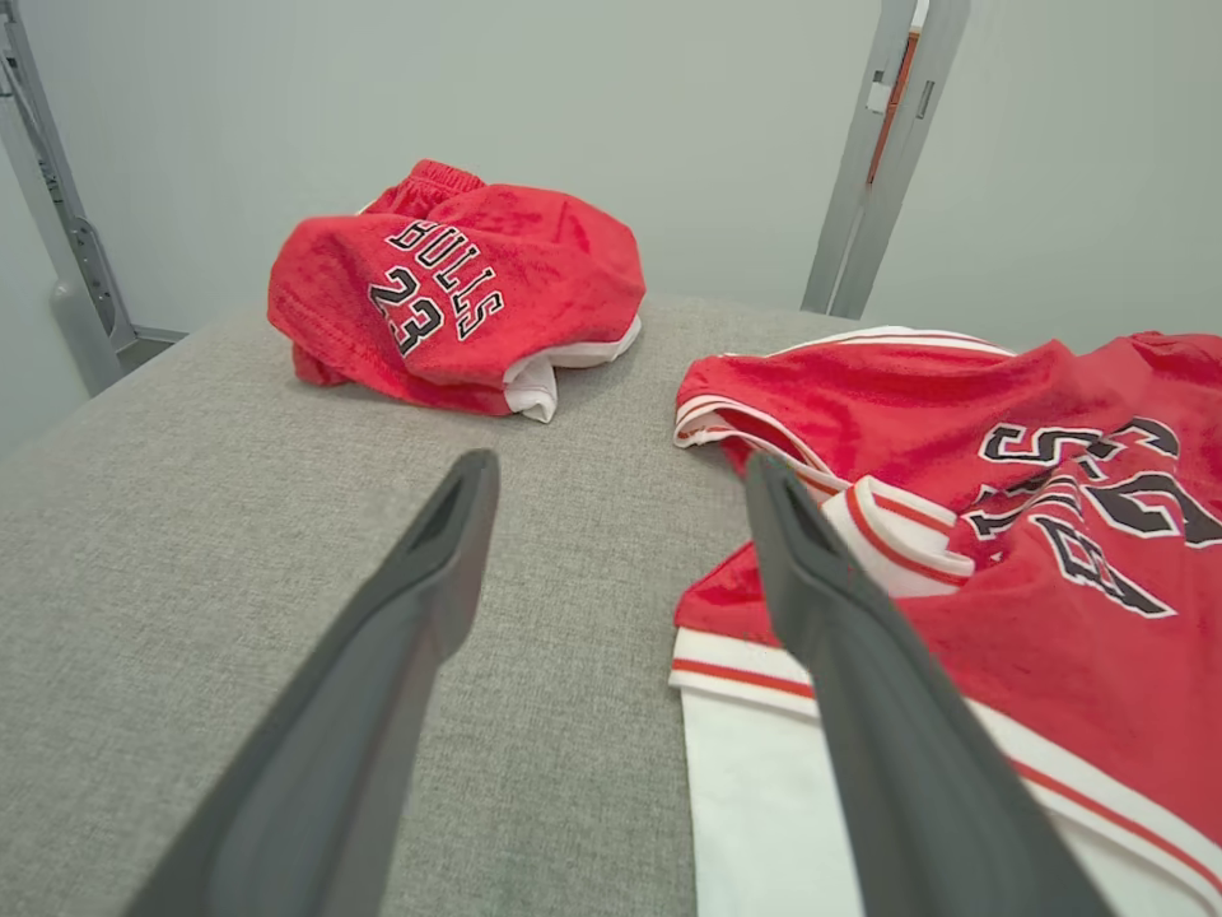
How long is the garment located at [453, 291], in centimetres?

17.4 centimetres

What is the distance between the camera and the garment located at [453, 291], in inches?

11.2 inches

